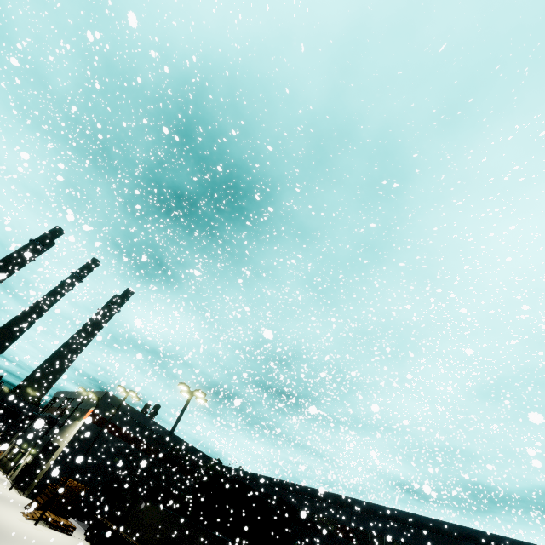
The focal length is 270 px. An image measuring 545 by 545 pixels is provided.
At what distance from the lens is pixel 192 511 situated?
27.8 meters

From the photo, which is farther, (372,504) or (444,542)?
(372,504)

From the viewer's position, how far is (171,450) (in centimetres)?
3797

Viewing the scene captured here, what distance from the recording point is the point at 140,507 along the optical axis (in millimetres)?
26062

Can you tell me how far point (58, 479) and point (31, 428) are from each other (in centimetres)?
2003

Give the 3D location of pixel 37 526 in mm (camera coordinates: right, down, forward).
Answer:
(-16681, 18073, 19375)

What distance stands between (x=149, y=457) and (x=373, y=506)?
27.6 meters

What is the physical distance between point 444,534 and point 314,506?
13.3 m

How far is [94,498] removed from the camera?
1205 inches

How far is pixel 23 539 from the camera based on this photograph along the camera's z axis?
15680mm

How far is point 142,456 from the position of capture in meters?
35.2

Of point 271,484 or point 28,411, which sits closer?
point 271,484

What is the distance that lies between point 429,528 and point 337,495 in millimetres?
9379

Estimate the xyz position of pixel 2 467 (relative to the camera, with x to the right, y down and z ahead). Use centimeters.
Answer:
(-3690, 2667, 3719)

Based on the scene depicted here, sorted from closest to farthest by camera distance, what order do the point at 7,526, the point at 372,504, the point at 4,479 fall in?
the point at 7,526
the point at 372,504
the point at 4,479

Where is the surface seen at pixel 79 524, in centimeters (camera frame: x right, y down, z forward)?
(-1925, 2521, 2720)

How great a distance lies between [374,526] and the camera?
2697cm

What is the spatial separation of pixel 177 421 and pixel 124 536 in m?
11.0

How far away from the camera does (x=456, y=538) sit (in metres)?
23.1

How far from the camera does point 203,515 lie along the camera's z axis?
26.8 metres

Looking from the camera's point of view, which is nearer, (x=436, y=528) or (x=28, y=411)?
(x=436, y=528)

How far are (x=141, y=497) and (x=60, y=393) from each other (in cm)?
2963

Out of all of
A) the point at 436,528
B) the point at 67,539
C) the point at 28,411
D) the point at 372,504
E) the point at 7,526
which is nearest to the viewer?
the point at 7,526
